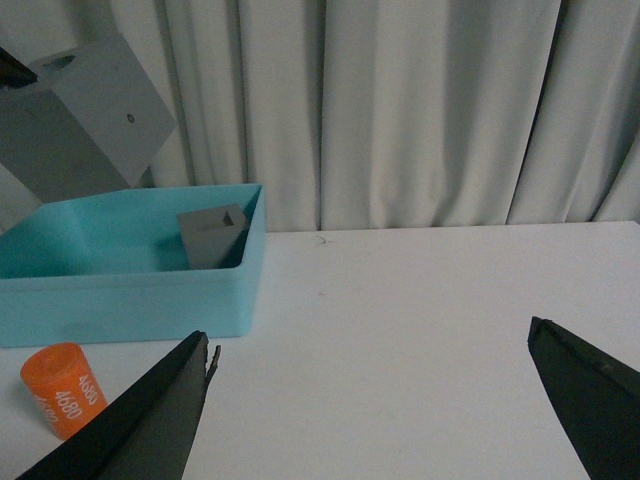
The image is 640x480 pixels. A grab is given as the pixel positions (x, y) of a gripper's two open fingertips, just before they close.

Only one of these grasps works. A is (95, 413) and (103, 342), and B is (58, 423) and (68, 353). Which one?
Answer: B

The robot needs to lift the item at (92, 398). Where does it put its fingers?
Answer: [[20, 409], [103, 364]]

